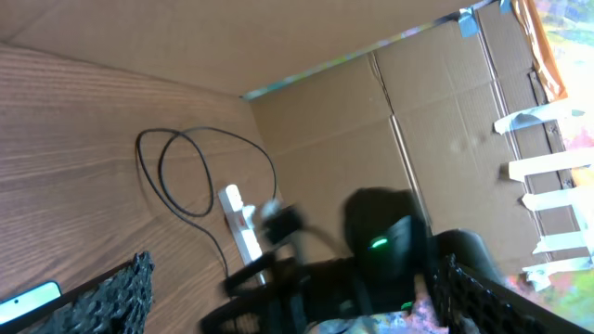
The gripper should point straight at the phone. How far must it move in each in-plane direction?
Slide 25.9 cm left and 16.8 cm down.

tcp to the phone along the approach axis, how far
Roughly 12.4 cm.

